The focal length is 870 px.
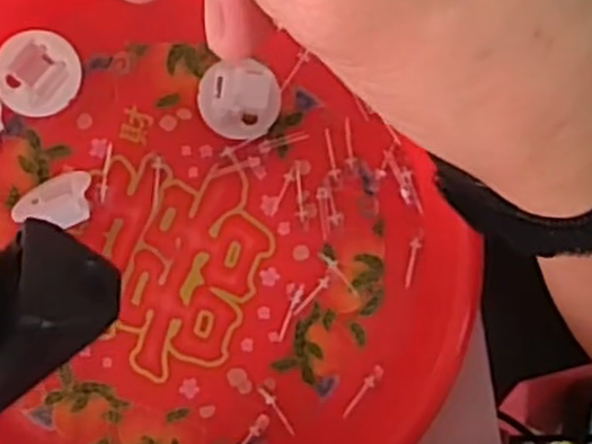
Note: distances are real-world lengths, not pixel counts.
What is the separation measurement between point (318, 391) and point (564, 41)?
247 mm

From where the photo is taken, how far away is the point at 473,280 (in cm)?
34.4

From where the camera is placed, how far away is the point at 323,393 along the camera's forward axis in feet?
1.196

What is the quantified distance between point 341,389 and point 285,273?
55mm

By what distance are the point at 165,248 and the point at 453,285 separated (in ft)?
0.386

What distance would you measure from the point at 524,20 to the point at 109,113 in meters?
0.244

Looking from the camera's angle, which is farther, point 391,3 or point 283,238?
point 283,238

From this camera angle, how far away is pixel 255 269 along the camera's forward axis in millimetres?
361

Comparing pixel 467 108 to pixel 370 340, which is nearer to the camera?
pixel 467 108

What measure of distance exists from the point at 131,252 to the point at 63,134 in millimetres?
55

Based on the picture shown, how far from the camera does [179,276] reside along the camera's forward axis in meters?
0.359

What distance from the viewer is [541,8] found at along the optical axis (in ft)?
0.452

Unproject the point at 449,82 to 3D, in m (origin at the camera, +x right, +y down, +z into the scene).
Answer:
(0.025, -0.022, 0.142)

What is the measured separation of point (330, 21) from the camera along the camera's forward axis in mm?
136

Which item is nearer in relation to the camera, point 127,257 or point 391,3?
point 391,3

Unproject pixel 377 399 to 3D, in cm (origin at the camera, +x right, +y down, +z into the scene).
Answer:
(3.3, 7.3, 35.8)

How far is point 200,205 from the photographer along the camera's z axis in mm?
358

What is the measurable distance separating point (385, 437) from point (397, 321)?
48mm

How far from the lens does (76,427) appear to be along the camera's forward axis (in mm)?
358

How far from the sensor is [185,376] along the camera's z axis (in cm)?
36.0

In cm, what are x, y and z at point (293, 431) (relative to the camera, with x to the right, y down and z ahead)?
(-0.1, 8.7, 36.2)
